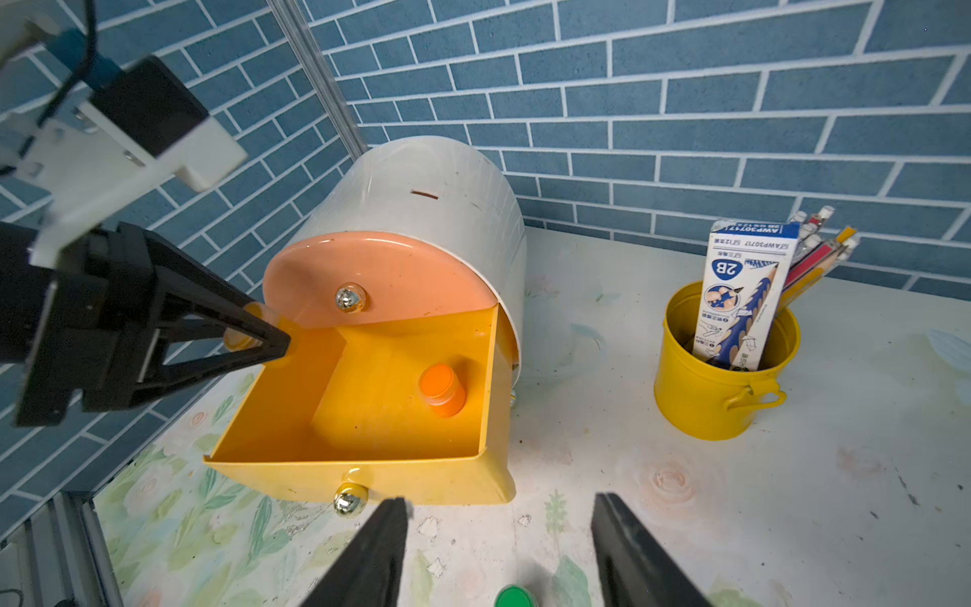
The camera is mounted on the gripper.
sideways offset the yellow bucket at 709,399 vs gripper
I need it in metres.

For the yellow bucket at 709,399: 0.185 m to the right.

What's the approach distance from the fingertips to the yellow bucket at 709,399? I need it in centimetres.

Roughly 16.9 cm ahead of the tips.

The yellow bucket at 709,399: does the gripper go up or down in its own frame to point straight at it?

In the gripper's own frame, pointing straight at the yellow bucket at 709,399 requires the gripper to move down.

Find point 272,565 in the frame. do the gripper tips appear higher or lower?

In the frame, the gripper tips appear higher than point 272,565.

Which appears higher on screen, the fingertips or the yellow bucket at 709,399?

In the image, the yellow bucket at 709,399 appears higher than the fingertips.

